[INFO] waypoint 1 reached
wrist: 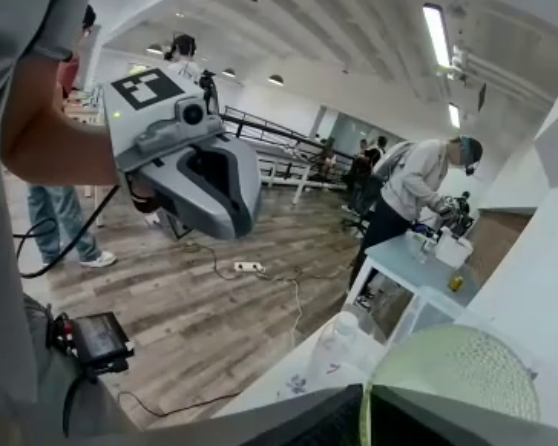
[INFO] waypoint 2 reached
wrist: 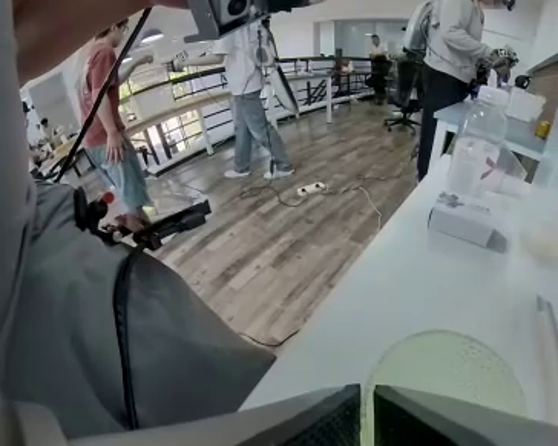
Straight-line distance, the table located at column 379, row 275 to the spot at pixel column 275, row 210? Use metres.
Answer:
1.62m
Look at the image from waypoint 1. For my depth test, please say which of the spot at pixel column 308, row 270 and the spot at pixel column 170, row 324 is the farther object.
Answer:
the spot at pixel column 308, row 270
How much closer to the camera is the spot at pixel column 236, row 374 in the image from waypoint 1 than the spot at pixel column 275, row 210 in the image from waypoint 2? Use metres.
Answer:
0.71m
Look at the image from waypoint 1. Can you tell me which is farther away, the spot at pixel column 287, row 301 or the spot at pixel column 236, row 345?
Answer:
the spot at pixel column 287, row 301
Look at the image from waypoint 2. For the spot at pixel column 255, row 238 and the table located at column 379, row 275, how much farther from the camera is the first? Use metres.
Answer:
1.37m
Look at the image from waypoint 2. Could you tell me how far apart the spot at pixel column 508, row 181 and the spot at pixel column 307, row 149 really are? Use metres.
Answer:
2.62m
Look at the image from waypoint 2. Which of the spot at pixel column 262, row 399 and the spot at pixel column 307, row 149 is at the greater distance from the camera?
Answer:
the spot at pixel column 307, row 149
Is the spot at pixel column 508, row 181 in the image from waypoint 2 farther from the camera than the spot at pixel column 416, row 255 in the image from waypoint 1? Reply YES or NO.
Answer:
NO
